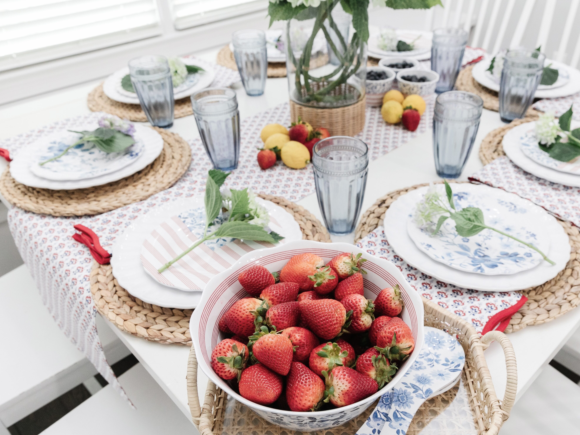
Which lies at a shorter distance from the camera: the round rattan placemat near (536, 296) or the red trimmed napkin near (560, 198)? The round rattan placemat
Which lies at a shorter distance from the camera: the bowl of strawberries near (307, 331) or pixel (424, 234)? The bowl of strawberries near (307, 331)
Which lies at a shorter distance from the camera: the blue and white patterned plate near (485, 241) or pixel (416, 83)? The blue and white patterned plate near (485, 241)
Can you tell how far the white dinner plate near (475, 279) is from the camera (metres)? 0.773 metres
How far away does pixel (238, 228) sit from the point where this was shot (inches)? 31.9 inches
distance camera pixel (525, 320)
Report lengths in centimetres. 74.0 centimetres
